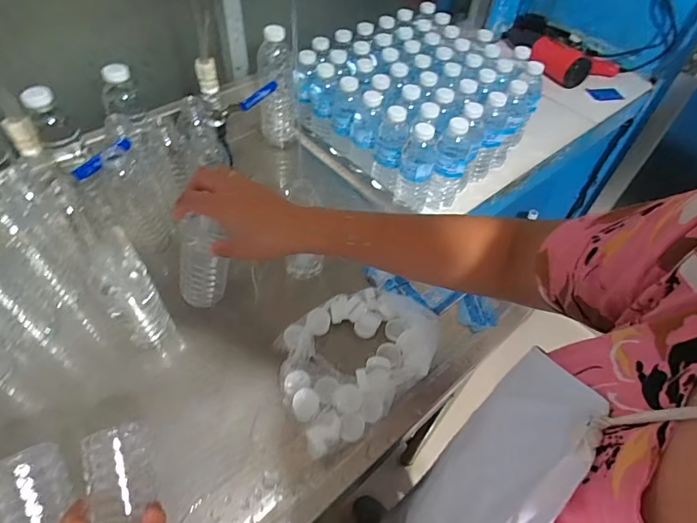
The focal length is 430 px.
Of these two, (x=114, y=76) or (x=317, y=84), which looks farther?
(x=317, y=84)

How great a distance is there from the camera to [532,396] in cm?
28.0

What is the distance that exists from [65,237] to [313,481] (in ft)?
1.45

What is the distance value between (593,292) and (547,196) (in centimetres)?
130.9

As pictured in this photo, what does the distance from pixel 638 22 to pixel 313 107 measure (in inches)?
35.83

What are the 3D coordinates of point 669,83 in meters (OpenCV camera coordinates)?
(0.806, -0.446, 1.088)

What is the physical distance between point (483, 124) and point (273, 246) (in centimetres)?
51.3

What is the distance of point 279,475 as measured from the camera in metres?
0.48

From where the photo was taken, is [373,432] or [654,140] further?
[654,140]

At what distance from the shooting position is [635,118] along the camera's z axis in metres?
1.17

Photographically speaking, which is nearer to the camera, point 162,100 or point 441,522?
point 441,522

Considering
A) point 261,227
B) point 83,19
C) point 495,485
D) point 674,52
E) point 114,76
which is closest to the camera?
point 495,485

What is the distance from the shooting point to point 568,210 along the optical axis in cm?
154.5

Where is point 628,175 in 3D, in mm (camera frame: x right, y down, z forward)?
(903, -278, 1400)

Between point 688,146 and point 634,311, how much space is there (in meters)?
1.84

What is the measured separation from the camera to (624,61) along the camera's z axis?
1128 mm

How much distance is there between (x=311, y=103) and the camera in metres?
0.83

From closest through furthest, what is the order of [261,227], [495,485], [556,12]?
[495,485]
[261,227]
[556,12]

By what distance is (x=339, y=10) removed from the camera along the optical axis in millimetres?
908

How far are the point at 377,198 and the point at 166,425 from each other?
0.47 meters

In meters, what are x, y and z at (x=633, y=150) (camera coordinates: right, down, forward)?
(0.848, -0.330, 1.292)

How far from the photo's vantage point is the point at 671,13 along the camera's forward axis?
3.465ft

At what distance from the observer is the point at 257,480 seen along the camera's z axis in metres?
0.48
